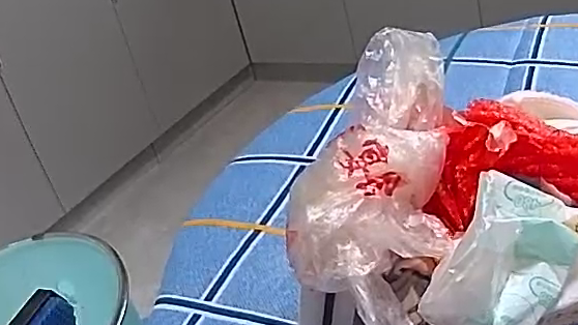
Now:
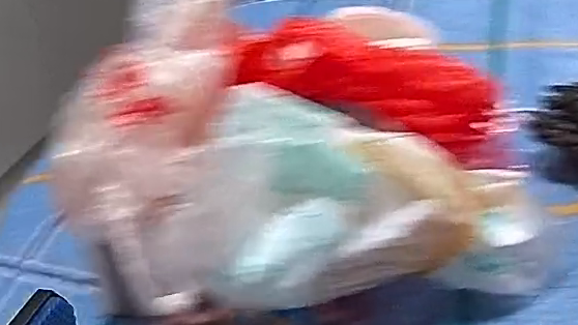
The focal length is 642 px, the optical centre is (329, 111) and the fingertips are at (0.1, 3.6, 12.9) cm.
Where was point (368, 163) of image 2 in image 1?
[577, 235]
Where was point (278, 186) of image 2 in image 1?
[517, 254]
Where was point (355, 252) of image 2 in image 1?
[565, 305]
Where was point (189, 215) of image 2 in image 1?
[452, 278]
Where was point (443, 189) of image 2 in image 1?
out of view
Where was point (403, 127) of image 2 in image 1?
out of view
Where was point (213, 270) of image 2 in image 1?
[473, 321]
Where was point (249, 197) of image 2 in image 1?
[499, 263]
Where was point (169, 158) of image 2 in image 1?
[401, 225]
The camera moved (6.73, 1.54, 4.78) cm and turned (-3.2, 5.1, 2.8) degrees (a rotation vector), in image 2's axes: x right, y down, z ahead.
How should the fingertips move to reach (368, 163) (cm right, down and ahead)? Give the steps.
In image 1: (577, 235)
Lens distortion: too large to triangulate
Depth: about 20.1 cm
Right of the camera = (x - centre x) * depth / focal length = (368 - 329) * 20.1 / 642 = 1.2 cm
Down from the camera = (y - centre y) * depth / focal length = (163 - 111) * 20.1 / 642 = 1.6 cm
From the fingertips = (right, down, depth) - fingertips = (1.2, 1.6, 20.1) - (0.1, 3.6, 12.9) = (1.1, -2.0, 7.2) cm
Would closing now pinch that exact spot? no
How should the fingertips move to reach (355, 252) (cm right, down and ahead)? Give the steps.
In image 1: (565, 305)
Lens distortion: too large to triangulate
Depth: about 19.8 cm
Right of the camera = (x - centre x) * depth / focal length = (355 - 329) * 19.8 / 642 = 0.8 cm
Down from the camera = (y - centre y) * depth / focal length = (252 - 111) * 19.8 / 642 = 4.3 cm
From the fingertips = (right, down, depth) - fingertips = (0.8, 4.3, 19.8) - (0.1, 3.6, 12.9) = (0.7, 0.7, 6.9) cm
Would closing now pinch that exact spot? no
